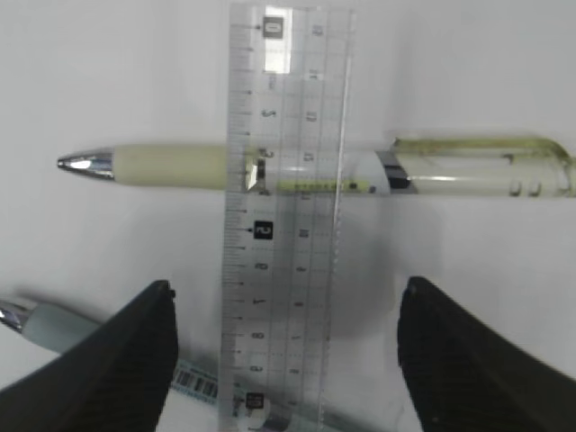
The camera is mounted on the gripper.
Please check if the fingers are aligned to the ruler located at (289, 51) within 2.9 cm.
No.
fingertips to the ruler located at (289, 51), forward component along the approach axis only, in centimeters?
1.4 cm along the approach axis.
